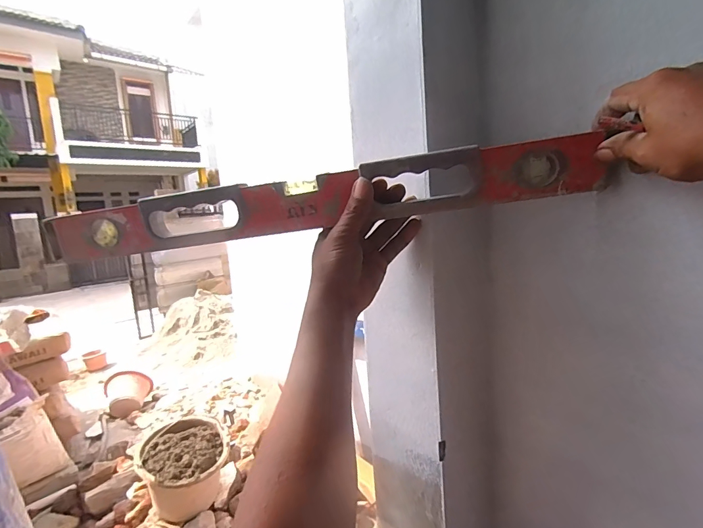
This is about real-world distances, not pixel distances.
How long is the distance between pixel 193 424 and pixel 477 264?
3.930ft

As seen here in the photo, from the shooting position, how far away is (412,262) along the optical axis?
414mm

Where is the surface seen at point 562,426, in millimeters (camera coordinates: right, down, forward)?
(230, 177, 406)

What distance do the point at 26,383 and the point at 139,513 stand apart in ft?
2.267

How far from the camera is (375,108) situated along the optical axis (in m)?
0.430

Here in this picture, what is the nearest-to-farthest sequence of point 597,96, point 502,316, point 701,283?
point 701,283
point 597,96
point 502,316

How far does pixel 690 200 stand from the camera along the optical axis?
30.8 cm

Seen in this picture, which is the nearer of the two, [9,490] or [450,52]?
[450,52]

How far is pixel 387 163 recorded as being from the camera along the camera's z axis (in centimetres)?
35.3

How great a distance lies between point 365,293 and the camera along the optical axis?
38.0 centimetres

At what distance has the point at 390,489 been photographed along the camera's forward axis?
0.498 meters

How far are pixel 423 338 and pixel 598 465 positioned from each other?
0.214 m

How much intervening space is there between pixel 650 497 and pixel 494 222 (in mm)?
302

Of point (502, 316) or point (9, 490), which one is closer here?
point (502, 316)

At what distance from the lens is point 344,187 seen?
36.5 centimetres

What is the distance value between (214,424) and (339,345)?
1139 mm

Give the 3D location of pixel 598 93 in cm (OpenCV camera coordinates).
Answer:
(23.1, -15.9, 34.5)

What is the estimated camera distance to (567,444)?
1.327 feet

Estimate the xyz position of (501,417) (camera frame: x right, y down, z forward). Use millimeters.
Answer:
(187, 191, 466)

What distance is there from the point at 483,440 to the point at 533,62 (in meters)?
0.451

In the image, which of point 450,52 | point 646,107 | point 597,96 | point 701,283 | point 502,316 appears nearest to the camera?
point 646,107

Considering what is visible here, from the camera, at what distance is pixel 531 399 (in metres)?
0.432

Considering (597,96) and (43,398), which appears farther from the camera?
(43,398)
